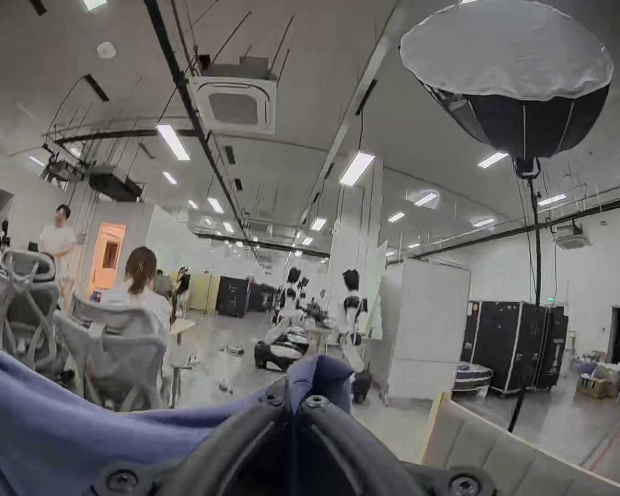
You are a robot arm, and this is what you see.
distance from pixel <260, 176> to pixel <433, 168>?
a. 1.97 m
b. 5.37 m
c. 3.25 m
b
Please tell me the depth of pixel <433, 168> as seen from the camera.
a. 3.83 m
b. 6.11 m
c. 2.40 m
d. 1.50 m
b
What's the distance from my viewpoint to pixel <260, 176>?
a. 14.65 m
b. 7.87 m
b
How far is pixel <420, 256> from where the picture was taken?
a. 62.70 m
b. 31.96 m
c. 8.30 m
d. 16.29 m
c
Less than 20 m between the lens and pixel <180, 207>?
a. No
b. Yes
b
